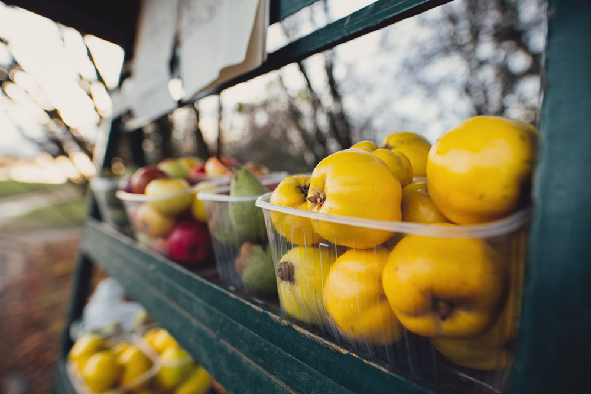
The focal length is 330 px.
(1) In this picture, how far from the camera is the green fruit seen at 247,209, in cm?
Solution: The green fruit seen at 247,209 appears at a camera distance of 33.7 cm.
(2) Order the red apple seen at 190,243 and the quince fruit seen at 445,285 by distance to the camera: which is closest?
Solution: Of the red apple seen at 190,243 and the quince fruit seen at 445,285, the one in front from the camera's view is the quince fruit.
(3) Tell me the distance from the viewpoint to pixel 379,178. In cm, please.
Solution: Seen from the camera, pixel 379,178 lies at a depth of 23.3 cm.
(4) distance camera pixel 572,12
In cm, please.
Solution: The distance from the camera to pixel 572,12 comes out to 16.1 cm.
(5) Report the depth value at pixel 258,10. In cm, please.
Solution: The camera sees pixel 258,10 at a depth of 36.5 cm.
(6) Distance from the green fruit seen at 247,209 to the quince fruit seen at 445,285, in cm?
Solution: The direct distance between the quince fruit seen at 445,285 and the green fruit seen at 247,209 works out to 20.1 cm.
